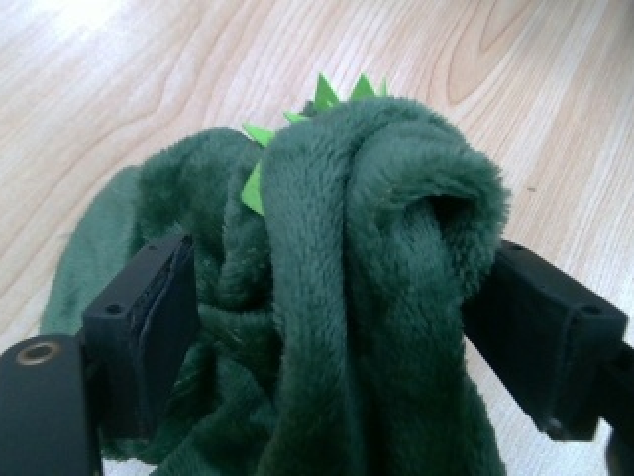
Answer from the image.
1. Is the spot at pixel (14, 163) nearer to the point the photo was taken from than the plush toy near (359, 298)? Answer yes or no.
No.
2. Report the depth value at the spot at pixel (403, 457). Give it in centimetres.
8.1
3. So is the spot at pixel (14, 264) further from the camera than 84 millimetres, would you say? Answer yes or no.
Yes.
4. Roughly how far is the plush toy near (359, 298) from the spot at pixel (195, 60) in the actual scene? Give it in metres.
0.171
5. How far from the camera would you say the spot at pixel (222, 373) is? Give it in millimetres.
98
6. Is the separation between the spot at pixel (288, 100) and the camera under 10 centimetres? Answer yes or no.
No.
